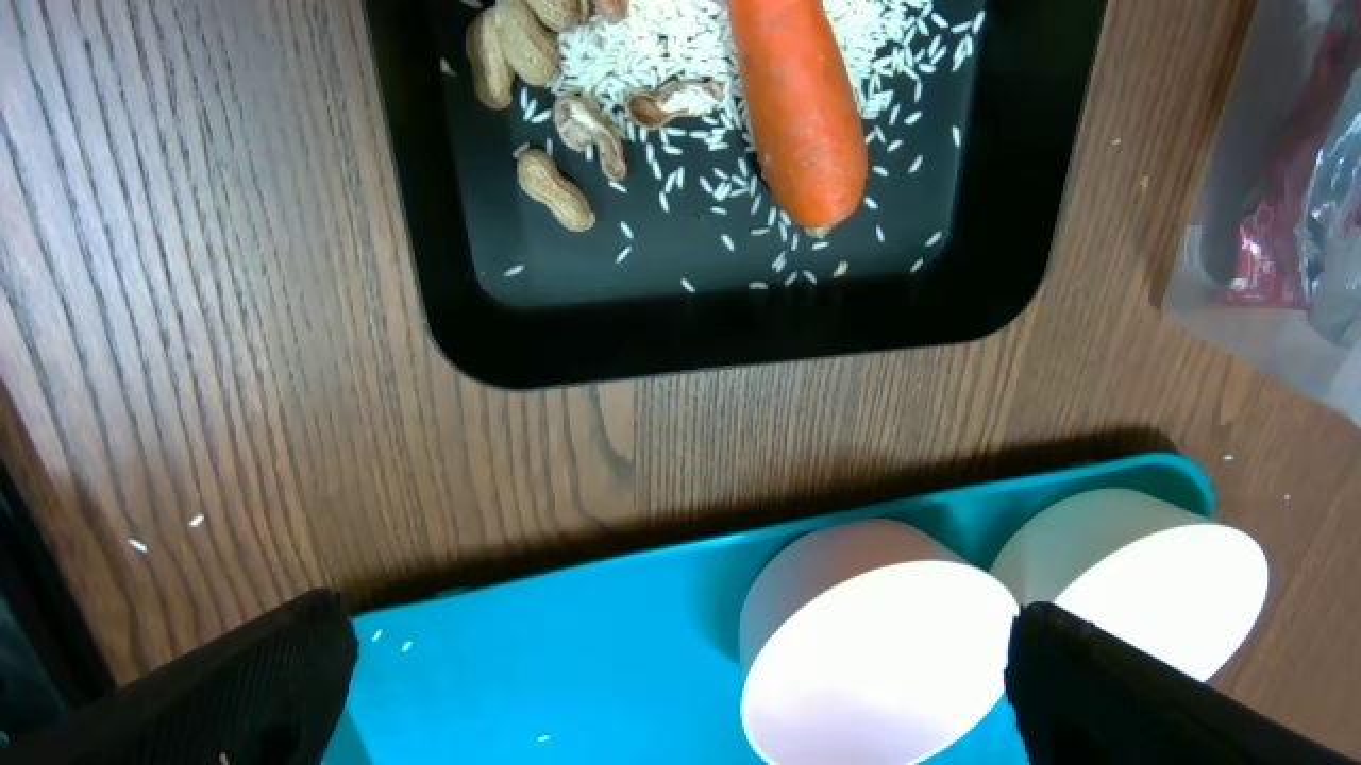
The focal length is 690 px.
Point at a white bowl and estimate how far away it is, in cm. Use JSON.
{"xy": [1155, 572], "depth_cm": 28.1}
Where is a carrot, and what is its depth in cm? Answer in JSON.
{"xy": [800, 98], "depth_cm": 18.6}
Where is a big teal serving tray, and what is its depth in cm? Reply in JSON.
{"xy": [564, 666], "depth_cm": 30.0}
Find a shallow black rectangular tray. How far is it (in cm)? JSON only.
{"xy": [587, 321], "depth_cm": 22.8}
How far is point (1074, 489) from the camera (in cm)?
30.9
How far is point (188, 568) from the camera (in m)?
0.248
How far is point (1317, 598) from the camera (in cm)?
39.8
